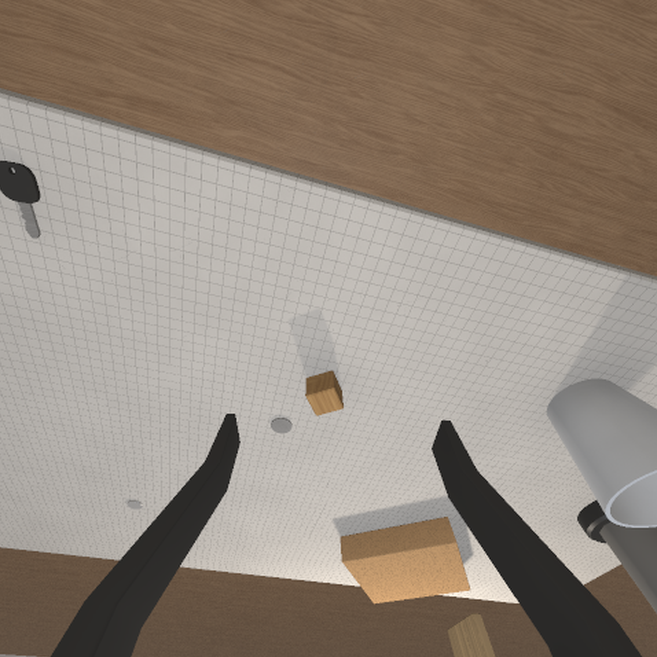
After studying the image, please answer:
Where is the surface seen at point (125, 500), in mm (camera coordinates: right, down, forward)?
(-255, 217, 365)

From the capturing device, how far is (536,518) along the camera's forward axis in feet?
1.351

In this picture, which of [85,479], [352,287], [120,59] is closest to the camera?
[352,287]

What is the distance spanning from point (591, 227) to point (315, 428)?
37.36 inches

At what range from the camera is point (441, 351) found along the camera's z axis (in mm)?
267

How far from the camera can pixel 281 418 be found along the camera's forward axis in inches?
11.76

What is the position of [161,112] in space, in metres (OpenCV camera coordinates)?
(-0.365, -0.465, 0.683)

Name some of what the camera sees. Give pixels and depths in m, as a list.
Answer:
- key [19, 190]: 0.188 m
- coin [281, 425]: 0.303 m
- box [406, 561]: 0.398 m
- block [323, 393]: 0.253 m
- cup [628, 452]: 0.225 m

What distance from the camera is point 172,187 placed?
7.66 inches

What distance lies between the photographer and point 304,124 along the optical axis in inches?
27.93

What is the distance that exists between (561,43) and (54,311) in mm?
966

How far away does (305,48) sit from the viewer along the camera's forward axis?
2.126ft

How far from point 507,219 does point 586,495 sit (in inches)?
26.42

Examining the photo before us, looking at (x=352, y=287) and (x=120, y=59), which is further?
(x=120, y=59)

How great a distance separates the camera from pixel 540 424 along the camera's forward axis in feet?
1.042

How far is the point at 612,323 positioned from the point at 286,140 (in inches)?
27.61

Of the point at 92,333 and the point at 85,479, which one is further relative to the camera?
the point at 85,479

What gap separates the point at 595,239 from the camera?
2.866ft
